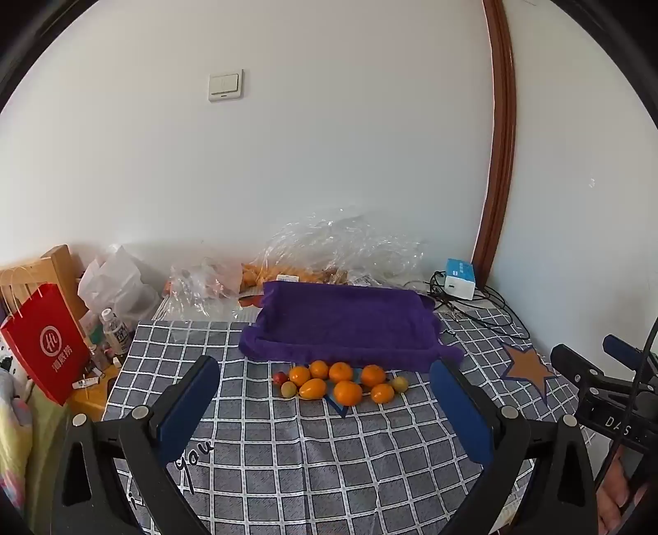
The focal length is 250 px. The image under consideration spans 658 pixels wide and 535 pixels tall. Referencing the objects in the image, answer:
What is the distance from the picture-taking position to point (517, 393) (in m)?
0.34

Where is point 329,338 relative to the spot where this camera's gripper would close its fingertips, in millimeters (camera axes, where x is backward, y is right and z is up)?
(-343, 9, -65)

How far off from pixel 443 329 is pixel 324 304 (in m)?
0.27

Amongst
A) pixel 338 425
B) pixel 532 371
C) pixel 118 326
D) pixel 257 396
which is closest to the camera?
pixel 338 425

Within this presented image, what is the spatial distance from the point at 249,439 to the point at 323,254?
477mm

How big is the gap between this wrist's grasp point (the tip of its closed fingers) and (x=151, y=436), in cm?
9.4

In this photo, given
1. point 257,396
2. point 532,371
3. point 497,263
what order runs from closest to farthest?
point 257,396, point 532,371, point 497,263

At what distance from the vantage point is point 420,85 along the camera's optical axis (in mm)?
487

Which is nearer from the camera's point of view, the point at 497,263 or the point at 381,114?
the point at 381,114

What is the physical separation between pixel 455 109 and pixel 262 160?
0.56 meters

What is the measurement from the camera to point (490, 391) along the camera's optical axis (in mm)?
346

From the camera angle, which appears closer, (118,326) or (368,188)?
(118,326)

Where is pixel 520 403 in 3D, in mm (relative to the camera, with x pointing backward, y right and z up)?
(-316, 351, -210)

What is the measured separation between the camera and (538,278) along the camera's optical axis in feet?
1.69

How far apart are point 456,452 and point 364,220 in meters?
0.57

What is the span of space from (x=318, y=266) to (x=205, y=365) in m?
0.56

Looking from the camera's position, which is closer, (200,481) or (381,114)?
(200,481)

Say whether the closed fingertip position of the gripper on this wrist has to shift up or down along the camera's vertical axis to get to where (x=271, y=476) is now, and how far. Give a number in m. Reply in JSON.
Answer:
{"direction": "down", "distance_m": 0.201}

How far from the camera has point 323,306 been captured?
0.56 meters

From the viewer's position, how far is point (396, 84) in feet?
1.59

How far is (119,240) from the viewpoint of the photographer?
0.58 metres

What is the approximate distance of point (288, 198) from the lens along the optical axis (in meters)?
0.61

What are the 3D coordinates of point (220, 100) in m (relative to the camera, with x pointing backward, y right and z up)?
(-0.459, -0.257, 0.455)

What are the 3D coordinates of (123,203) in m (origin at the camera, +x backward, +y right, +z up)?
(-0.535, -0.586, 0.241)

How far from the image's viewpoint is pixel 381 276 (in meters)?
0.64

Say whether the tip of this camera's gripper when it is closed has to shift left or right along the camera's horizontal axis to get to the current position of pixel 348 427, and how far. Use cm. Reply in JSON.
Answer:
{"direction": "right", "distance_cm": 3.3}

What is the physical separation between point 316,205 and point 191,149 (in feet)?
1.21
